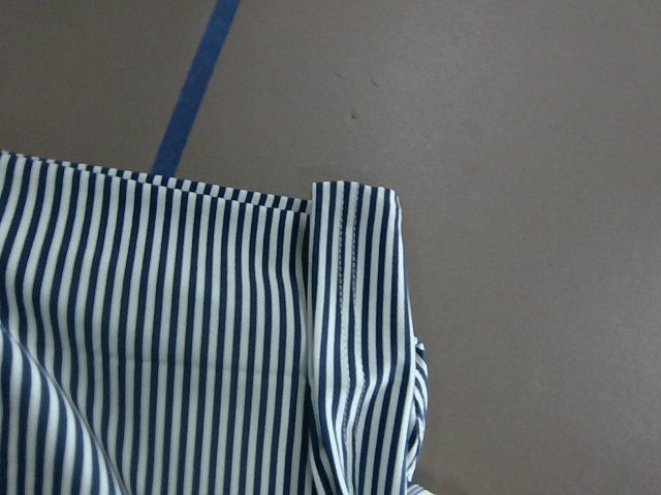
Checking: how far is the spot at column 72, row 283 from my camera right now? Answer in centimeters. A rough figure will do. Somewhere near 18 centimeters.
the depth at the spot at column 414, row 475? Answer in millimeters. Looks like 212 millimeters.
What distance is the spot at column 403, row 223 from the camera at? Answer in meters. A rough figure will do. I'd estimate 0.22 meters.
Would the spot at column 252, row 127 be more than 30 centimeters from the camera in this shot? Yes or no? no
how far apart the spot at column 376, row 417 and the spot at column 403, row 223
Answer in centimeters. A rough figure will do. That's roughly 9 centimeters.
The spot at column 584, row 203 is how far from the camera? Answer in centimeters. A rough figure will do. The camera is 25 centimeters from the spot at column 584, row 203.
